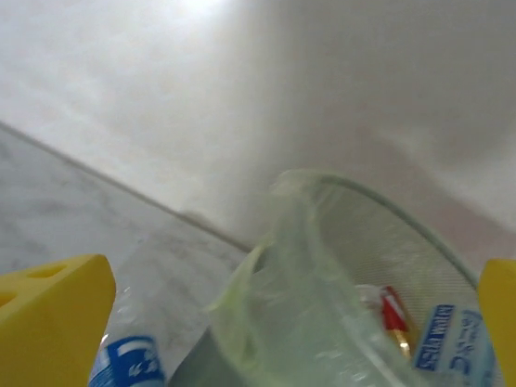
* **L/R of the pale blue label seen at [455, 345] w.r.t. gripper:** Right
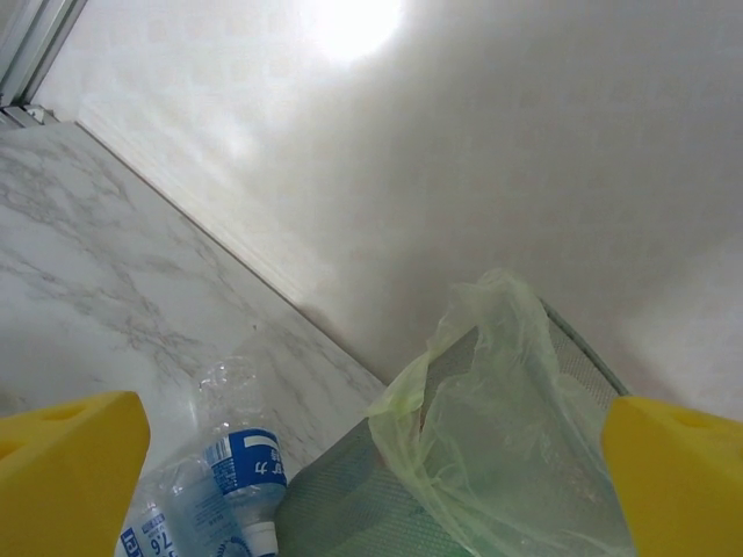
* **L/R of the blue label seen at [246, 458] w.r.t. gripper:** Left
